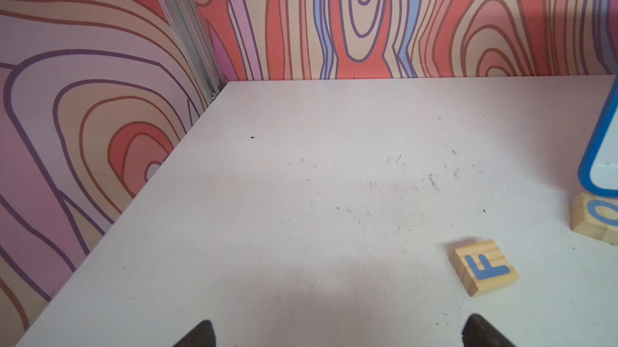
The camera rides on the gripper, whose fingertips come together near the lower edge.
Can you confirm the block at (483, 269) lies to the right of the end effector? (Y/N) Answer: Y
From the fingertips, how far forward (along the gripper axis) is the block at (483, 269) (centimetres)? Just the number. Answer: 6.0
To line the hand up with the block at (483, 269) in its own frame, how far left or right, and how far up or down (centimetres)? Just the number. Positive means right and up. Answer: (10.3, -2.3)
